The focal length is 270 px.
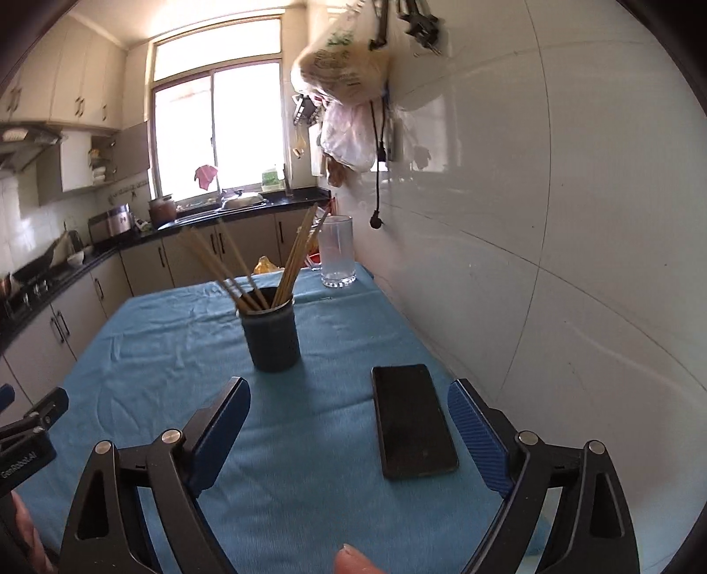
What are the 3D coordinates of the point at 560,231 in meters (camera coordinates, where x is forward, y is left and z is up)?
(0.239, -0.250, 0.088)

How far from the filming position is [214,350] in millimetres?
414

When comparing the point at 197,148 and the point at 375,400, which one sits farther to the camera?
the point at 197,148

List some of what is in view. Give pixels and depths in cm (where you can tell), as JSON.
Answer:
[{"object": "black phone", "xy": [413, 422], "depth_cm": 27.2}, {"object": "chopsticks", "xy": [292, 256], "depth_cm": 37.3}, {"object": "glass mug", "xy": [337, 252]}, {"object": "dark holder", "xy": [271, 338], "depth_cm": 34.3}]

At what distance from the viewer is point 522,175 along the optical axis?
273mm

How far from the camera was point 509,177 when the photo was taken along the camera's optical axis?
297mm

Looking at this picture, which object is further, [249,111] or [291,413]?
[249,111]

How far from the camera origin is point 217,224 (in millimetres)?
1416

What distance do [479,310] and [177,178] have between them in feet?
7.559

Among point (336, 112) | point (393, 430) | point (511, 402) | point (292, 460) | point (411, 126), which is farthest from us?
point (336, 112)

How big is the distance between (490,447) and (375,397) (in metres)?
0.251

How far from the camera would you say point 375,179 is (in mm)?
787

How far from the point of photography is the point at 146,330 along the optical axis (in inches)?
18.45

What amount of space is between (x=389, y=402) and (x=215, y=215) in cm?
156.6

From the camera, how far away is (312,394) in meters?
0.332

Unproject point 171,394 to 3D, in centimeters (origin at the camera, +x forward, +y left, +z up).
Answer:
(31.8, 25.6, -13.0)

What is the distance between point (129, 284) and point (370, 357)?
5.962 ft

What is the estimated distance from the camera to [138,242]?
130.1 centimetres
